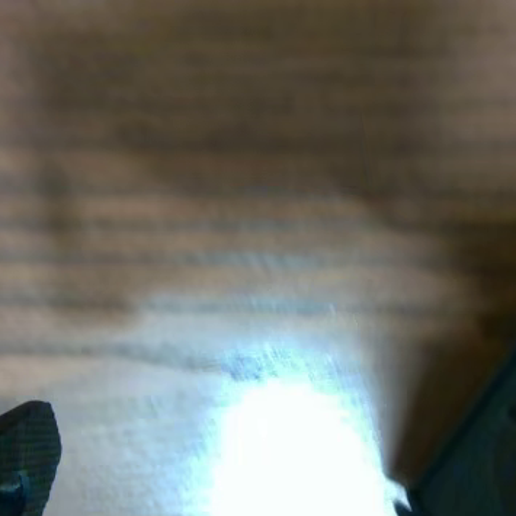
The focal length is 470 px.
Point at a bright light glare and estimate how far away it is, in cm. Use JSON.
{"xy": [298, 467], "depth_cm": 15.4}
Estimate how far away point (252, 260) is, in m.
0.14
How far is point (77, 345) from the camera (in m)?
0.14
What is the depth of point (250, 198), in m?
0.14
